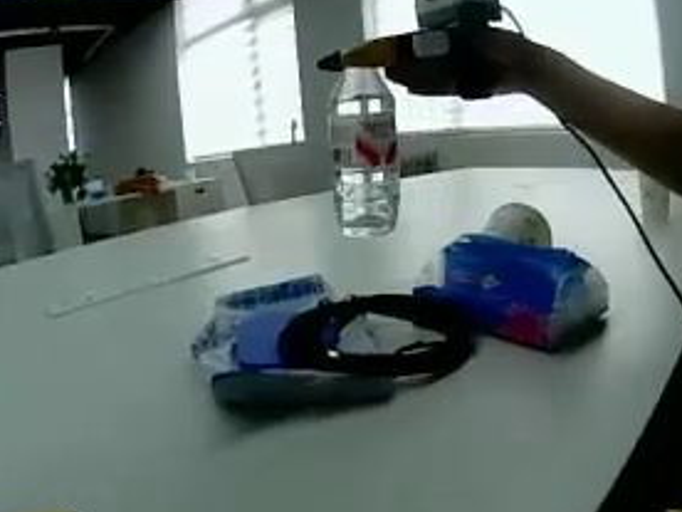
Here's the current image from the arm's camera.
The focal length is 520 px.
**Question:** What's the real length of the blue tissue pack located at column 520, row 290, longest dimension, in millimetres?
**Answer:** 142mm

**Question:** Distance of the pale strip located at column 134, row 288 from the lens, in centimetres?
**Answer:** 60.8cm

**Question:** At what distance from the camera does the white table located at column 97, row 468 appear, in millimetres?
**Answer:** 232mm

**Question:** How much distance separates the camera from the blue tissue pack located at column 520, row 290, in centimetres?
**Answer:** 36.6cm

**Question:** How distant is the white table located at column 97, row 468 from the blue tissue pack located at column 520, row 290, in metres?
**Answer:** 0.296m

